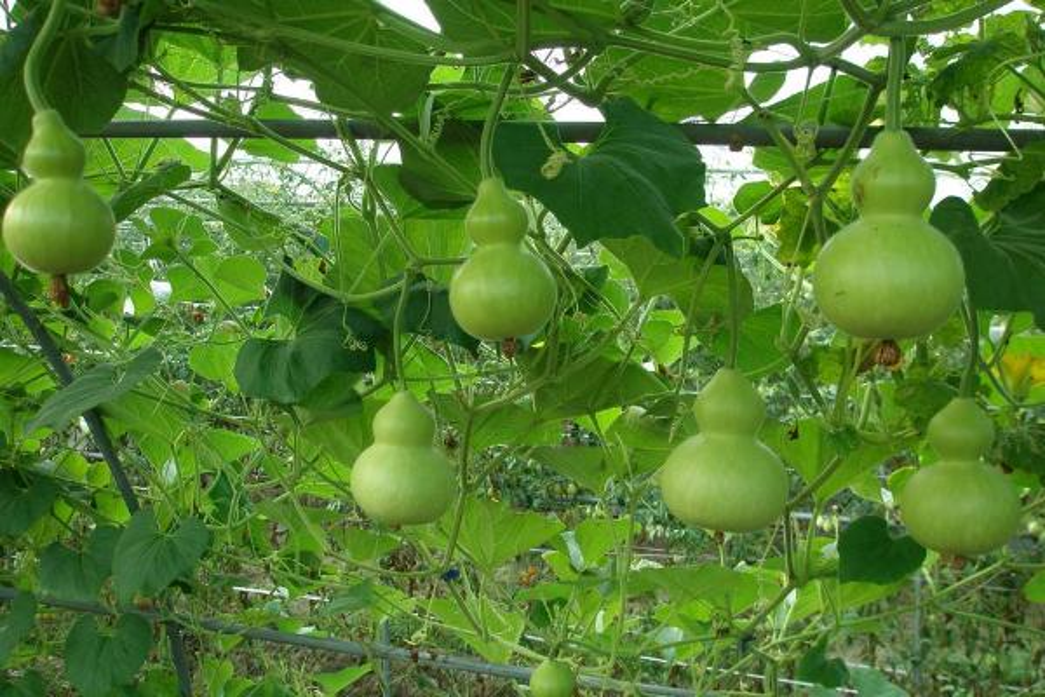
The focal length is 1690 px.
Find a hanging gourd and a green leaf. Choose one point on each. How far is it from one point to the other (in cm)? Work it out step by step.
Hanging gourd: at (890, 243), depth ≈ 112.2 cm
Green leaf: at (610, 176), depth ≈ 132.2 cm
Gap in the image plane ≈ 18.7 cm
Depth gap = 132.2 - 112.2 = 20.0 cm
Distance = √(gap in the image plane² + depth gap²) = √(18.7² + 20.0²) = 27.4 cm
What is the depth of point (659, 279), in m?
1.670
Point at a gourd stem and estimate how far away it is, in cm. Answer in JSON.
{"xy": [732, 304], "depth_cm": 141.7}
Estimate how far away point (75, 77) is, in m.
1.388
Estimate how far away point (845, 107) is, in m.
1.673
